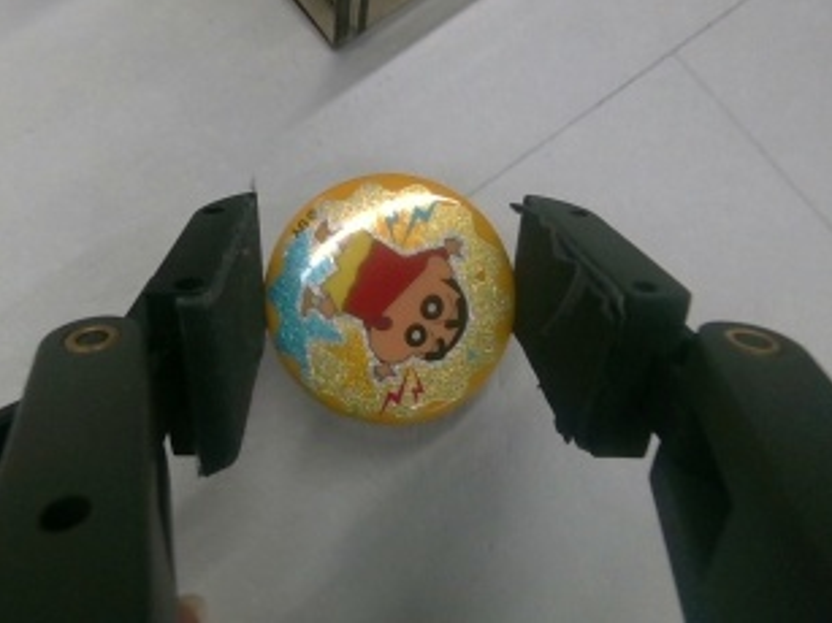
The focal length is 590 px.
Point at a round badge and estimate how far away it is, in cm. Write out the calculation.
Position in the image: (391, 272)
Endpoints: (266, 297), (513, 297)
Size in pixels = 513 - 266 = 247 px
Actual size: about 4.1 cm
Distance from the camera = focal length * actual size / size in pixels = 590 * 4.1 / 247 = 9.8 cm
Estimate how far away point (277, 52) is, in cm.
13.0
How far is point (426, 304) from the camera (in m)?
0.093
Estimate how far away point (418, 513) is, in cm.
11.4
